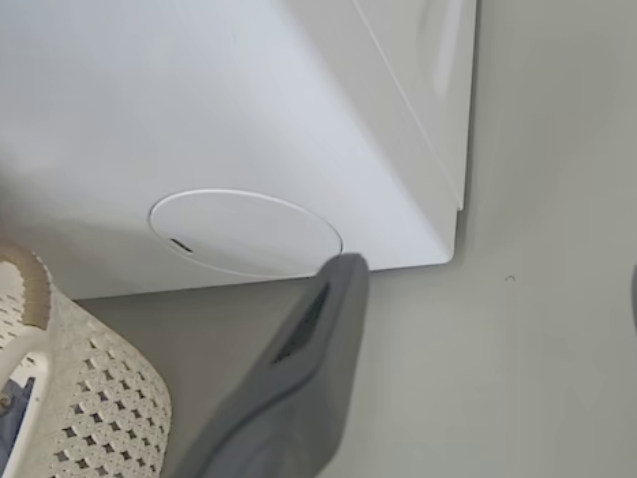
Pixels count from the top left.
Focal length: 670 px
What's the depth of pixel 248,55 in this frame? It's 25.8 cm away.
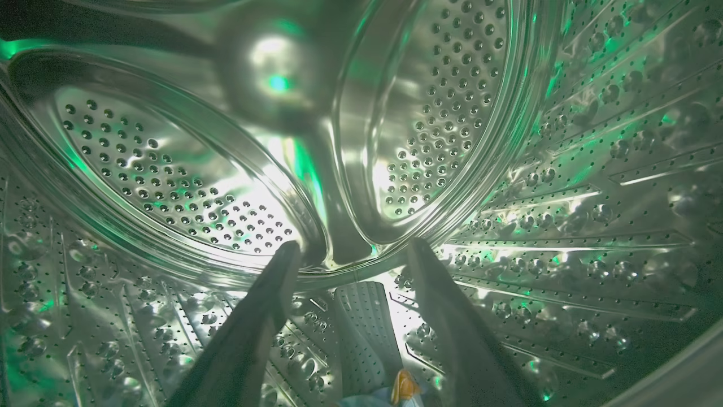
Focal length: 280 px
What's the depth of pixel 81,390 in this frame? It's 17.7 cm away.
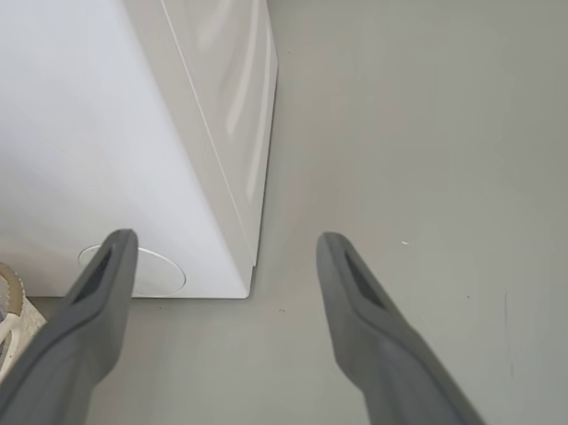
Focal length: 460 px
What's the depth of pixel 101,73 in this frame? It's 23.5 cm away.
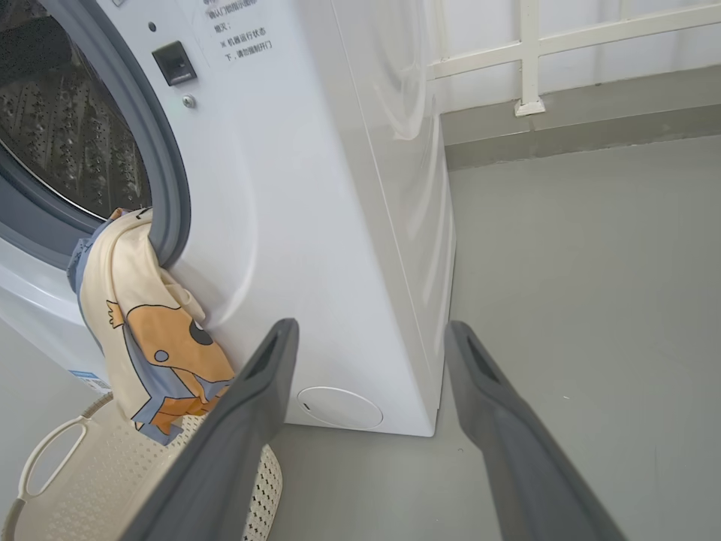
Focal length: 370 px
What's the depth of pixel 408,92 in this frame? It's 35.2 cm away.
